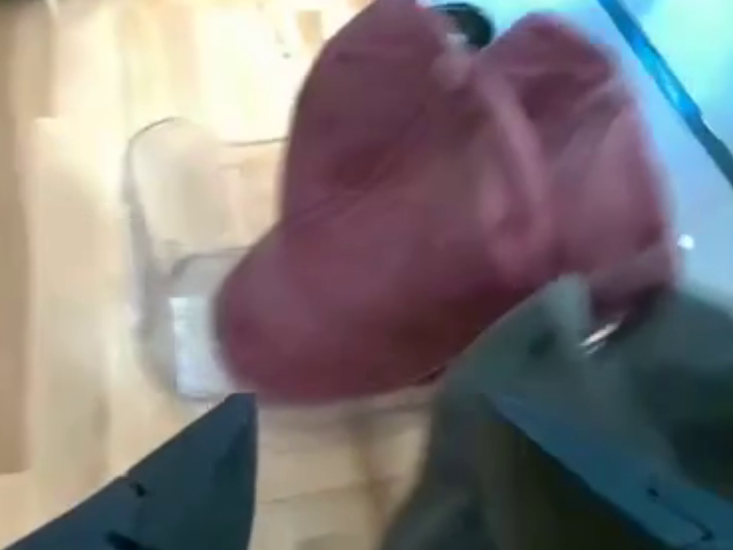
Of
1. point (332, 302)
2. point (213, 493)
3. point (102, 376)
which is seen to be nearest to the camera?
point (213, 493)

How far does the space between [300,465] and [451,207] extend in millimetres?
172

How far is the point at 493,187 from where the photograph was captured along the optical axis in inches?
11.23

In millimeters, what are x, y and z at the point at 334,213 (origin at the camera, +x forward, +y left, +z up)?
(336, 17, 32)

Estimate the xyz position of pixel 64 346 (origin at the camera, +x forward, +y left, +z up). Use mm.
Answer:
(376, 184, -43)

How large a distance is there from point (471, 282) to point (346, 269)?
6.4 cm

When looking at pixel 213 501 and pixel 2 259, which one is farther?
pixel 2 259

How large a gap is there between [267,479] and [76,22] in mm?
425

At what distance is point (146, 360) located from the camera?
1.249 ft

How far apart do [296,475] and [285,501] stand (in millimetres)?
16

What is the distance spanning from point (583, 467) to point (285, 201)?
293mm

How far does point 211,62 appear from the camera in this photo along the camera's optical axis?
1.774 feet

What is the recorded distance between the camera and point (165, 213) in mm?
445

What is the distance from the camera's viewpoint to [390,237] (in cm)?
31.0

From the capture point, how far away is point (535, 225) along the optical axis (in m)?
0.275

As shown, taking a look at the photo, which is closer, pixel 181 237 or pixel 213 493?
pixel 213 493

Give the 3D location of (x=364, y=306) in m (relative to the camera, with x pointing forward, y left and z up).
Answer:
(0.313, 0.002, -0.016)

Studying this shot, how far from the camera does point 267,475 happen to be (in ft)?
1.165

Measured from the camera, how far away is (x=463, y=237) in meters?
0.287

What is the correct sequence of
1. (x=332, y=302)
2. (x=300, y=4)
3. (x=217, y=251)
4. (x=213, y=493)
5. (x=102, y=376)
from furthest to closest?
(x=300, y=4) > (x=217, y=251) > (x=102, y=376) > (x=332, y=302) > (x=213, y=493)

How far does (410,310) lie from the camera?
30.5cm

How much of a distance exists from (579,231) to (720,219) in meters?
1.715

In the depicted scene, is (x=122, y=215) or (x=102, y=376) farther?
(x=122, y=215)
